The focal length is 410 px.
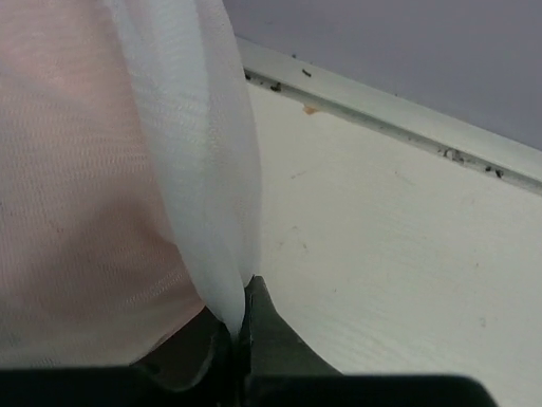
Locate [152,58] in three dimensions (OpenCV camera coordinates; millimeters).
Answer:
(-52, -63, 182)

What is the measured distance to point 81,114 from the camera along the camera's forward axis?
20.9 centimetres

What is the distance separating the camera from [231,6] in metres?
0.266

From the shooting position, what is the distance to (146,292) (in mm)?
203

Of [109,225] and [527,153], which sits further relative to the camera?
[527,153]

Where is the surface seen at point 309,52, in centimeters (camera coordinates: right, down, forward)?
(2.4, -9.7, 26.5)

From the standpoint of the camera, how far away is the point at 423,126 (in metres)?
0.267

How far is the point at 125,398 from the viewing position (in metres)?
0.032

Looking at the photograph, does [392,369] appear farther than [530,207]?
No

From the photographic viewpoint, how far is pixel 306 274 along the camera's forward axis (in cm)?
23.5

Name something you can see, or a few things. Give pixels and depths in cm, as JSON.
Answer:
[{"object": "laundry bag", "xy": [55, 168], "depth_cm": 20.4}, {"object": "bra", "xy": [22, 85], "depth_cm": 21.0}]

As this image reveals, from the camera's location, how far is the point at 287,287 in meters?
0.233

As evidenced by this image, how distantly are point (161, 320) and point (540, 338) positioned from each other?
20.9 cm

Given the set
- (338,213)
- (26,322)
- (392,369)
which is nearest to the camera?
(26,322)

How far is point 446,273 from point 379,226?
0.153 ft

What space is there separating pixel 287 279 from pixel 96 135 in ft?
0.417

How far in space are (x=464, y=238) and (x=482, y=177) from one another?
0.143ft

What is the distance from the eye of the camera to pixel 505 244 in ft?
0.801
